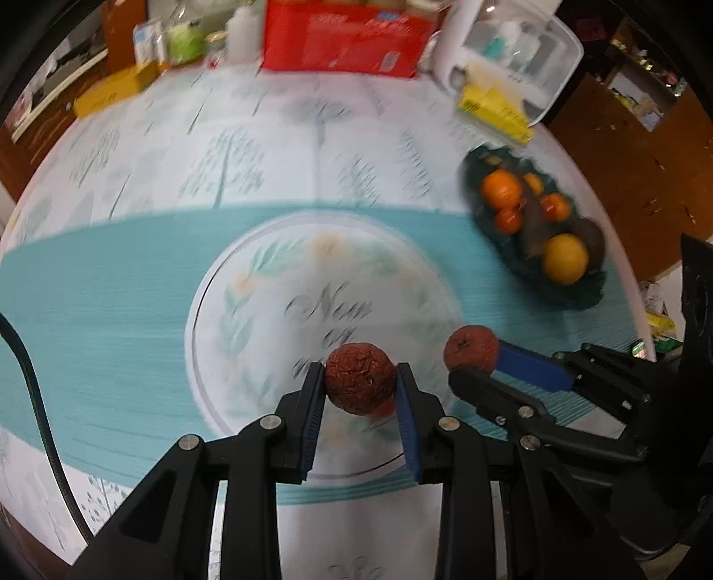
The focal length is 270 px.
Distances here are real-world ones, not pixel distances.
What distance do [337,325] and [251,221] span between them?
0.355 feet

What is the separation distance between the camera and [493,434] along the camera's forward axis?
0.17 meters

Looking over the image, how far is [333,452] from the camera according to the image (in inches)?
5.95

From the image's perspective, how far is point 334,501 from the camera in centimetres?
13.8

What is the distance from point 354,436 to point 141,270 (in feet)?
0.66

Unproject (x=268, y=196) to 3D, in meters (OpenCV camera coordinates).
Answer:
(-0.074, -0.090, 0.214)

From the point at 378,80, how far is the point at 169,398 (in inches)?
20.46

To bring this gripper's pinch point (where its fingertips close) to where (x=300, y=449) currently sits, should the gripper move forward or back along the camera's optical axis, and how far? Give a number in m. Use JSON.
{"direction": "back", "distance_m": 0.059}

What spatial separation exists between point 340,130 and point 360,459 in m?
0.32

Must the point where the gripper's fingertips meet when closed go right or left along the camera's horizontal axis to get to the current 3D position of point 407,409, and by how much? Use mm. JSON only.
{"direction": "right", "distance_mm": 19}

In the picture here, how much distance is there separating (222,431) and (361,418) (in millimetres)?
89

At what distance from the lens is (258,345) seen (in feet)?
0.55

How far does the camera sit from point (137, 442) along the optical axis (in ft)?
0.40

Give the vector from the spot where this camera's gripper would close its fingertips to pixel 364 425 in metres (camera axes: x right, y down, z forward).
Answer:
(0.006, 0.043, 0.031)

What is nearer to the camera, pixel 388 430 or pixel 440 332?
pixel 388 430

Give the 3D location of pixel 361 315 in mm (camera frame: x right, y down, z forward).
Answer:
(5, 9, 189)

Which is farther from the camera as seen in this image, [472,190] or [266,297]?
[472,190]

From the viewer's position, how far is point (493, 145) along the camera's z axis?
0.34 meters

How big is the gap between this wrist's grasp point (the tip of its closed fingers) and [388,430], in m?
0.06

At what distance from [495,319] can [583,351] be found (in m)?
0.09

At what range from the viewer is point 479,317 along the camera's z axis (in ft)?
0.68

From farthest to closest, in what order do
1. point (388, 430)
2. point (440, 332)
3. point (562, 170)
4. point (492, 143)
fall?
1. point (562, 170)
2. point (492, 143)
3. point (440, 332)
4. point (388, 430)

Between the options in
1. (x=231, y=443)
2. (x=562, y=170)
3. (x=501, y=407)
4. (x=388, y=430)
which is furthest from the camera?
(x=562, y=170)

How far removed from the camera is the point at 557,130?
4.342 ft

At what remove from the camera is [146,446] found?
12.3cm

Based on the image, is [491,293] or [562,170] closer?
[491,293]

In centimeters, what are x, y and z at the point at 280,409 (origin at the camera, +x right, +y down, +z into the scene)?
(-2.6, 3.8, 9.0)
